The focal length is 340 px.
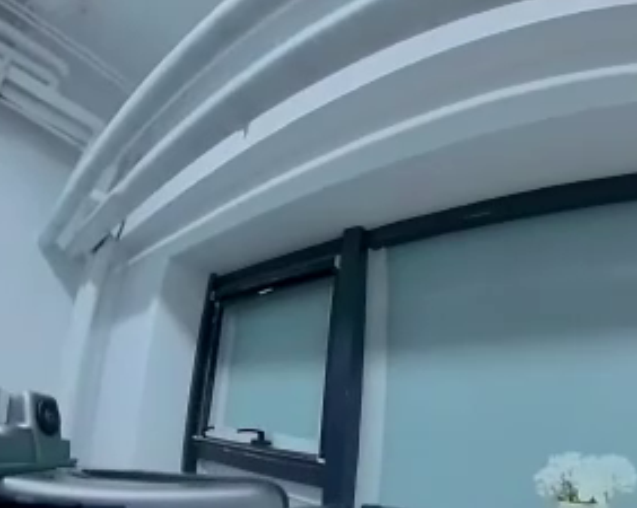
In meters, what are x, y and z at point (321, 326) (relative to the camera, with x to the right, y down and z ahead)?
(0.010, 0.278, 1.304)

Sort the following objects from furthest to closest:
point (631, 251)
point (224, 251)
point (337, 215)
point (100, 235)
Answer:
point (100, 235) → point (224, 251) → point (337, 215) → point (631, 251)

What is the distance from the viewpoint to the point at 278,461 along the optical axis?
1.098 meters

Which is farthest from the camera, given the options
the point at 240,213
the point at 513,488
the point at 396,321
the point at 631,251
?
the point at 240,213

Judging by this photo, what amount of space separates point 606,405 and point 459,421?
1.350 feet

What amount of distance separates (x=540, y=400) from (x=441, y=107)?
891mm

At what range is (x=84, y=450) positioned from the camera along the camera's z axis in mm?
1571

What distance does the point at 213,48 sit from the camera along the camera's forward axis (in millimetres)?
923

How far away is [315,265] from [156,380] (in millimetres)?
905

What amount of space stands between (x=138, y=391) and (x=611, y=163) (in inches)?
76.74

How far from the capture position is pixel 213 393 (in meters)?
1.562

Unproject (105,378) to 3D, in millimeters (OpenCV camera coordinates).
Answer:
(-1247, 645, 1731)

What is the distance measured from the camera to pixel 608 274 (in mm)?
758

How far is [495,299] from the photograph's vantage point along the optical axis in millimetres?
942

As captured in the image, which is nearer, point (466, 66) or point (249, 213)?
point (466, 66)

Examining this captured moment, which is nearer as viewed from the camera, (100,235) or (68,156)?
(100,235)

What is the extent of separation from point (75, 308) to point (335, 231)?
67.84 inches

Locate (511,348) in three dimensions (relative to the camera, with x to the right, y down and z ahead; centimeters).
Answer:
(55.0, 25.2, 84.4)

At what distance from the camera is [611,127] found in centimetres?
67.5

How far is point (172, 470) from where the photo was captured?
1.340m

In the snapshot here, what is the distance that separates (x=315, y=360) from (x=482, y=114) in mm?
994

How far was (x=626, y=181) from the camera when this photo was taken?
0.780m
